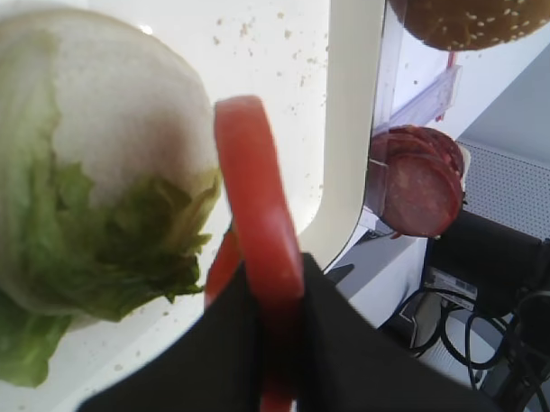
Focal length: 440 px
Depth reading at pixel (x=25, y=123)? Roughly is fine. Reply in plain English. Judging by eye, pixel (x=25, y=123) is 4 inches from the camera.
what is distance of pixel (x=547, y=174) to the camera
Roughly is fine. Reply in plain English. The estimated depth of pixel (x=547, y=174) from the camera is 62 inches.
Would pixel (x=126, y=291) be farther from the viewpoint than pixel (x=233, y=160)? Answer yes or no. yes
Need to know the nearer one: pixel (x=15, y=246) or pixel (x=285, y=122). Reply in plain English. Between pixel (x=15, y=246) and pixel (x=285, y=122), the one closer to the camera is pixel (x=15, y=246).
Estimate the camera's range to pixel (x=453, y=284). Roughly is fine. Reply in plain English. The photo places pixel (x=453, y=284) at a depth of 18 inches.
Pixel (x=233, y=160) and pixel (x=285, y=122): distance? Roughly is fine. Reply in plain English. Straight-line distance, pixel (x=233, y=160) to pixel (x=285, y=122): 5 inches.
